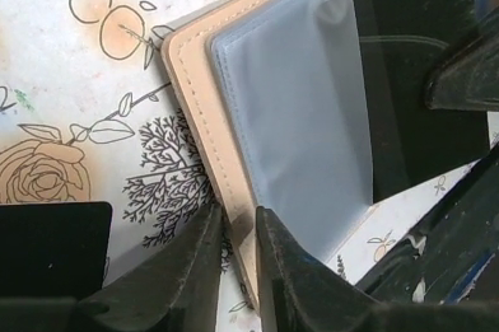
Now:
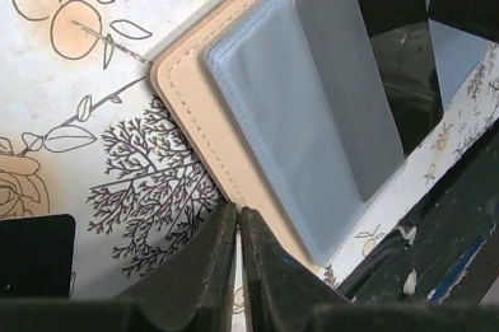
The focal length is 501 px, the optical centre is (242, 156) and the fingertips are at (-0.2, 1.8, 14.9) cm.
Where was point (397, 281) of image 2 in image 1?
[407, 290]
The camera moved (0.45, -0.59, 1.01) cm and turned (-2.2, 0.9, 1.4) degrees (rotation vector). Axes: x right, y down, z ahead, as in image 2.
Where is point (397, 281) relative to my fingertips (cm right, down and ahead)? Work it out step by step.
Same point in image 1: (407, 290)
Lens distortion: small
With the camera's turn undone = (407, 290) rotated by (2.2, -0.9, -1.4) degrees = (400, 265)
Disparity in y = 265 - 281 = -16 px
Pixels from centre = 265 - 156 = 109 px
Depth = (focal length × move down - pixels from centre × move ahead) / disparity = (501 × (-0.59) - 109 × 1.01) / (-16) = (-295.59 - 110.09) / (-16) = -405.68 / (-16) = 25.4 cm
Right of the camera = (x - centre x) × depth / focal length = (397 - 242) × 25.4 / 501 = 7.9 cm
Down from the camera = (y - centre y) × depth / focal length = (281 - 156) × 25.4 / 501 = 6.3 cm
From the fingertips = (right, down, depth) - fingertips = (7.9, 6.3, 25.4) - (-0.2, 1.8, 14.9) = (8.1, 4.5, 10.5) cm
If I closed now, would that point be between the fingertips? no
